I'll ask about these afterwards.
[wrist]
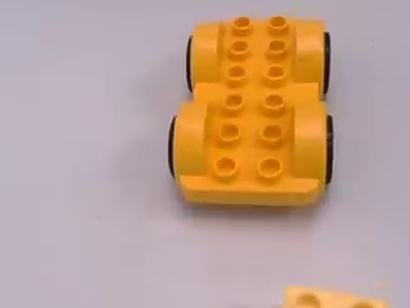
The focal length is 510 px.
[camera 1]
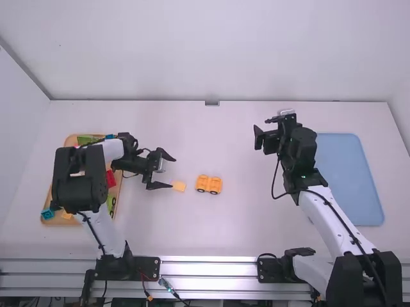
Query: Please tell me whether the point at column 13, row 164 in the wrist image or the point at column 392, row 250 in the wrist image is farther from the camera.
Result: The point at column 13, row 164 in the wrist image is more distant.
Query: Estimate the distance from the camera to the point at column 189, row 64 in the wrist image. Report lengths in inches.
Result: That's 8.7in.
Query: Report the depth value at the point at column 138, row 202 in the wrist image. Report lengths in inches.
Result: Somewhere near 8.2in.
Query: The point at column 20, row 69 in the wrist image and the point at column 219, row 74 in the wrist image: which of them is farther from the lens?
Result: Farther: the point at column 20, row 69 in the wrist image
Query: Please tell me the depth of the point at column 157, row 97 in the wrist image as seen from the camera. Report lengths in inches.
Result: Approximately 9.6in.
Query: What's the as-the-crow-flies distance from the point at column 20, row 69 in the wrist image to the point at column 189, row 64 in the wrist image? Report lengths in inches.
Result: About 4.0in apart.
